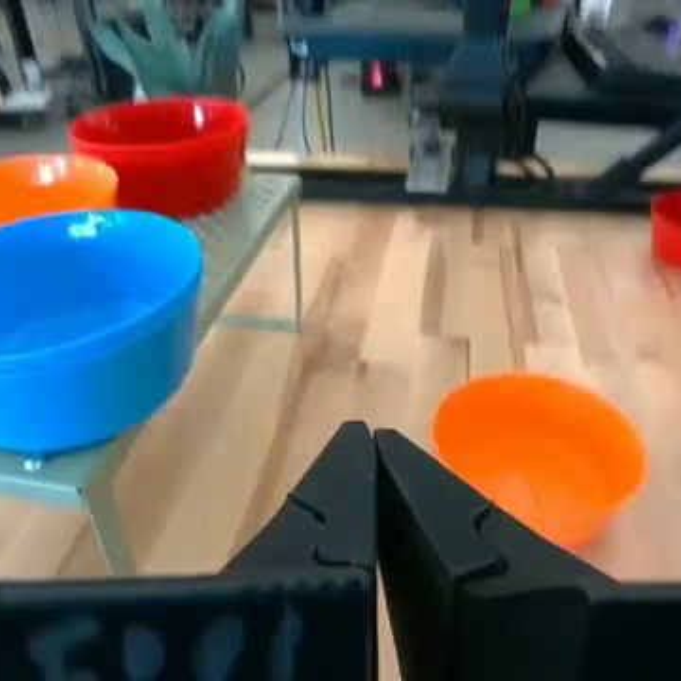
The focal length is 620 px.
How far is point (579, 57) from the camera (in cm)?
125.4
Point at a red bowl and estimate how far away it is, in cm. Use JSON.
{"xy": [176, 125], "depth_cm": 45.5}
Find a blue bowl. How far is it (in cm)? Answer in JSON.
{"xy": [34, 322], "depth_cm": 26.9}
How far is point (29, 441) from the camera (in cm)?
21.7
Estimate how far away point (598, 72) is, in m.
1.118
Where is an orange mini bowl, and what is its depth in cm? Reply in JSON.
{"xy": [538, 443], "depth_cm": 42.1}
